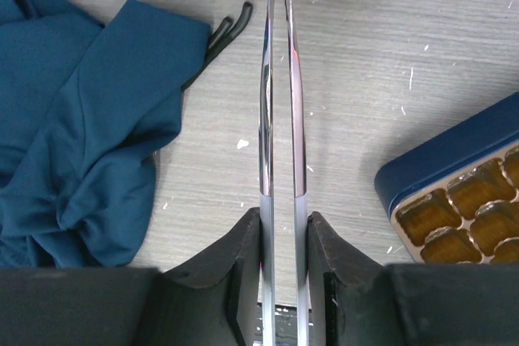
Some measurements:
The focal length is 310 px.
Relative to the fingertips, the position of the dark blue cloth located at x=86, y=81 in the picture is higher.
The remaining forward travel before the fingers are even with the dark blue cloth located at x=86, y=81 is 4.9 inches.
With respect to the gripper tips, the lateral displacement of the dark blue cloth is 5.9 inches to the left.
